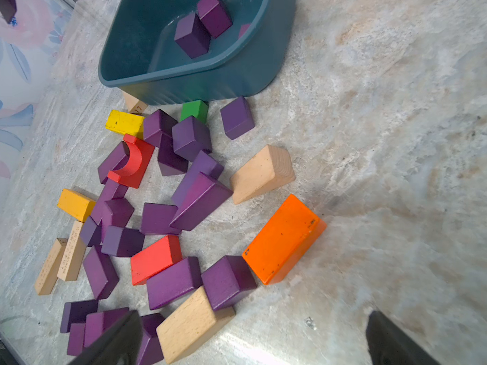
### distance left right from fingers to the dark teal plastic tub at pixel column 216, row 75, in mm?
Left 43 millimeters.

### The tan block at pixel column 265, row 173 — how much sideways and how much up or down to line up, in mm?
Right 4 millimeters and up 7 millimeters.

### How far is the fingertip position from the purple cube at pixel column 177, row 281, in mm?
175 millimeters.

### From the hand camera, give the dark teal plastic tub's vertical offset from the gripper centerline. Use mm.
Up 83 millimeters.

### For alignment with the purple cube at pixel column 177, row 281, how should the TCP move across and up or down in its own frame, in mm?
Left 88 millimeters and down 99 millimeters.

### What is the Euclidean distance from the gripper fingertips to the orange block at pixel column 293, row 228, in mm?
96 millimeters.

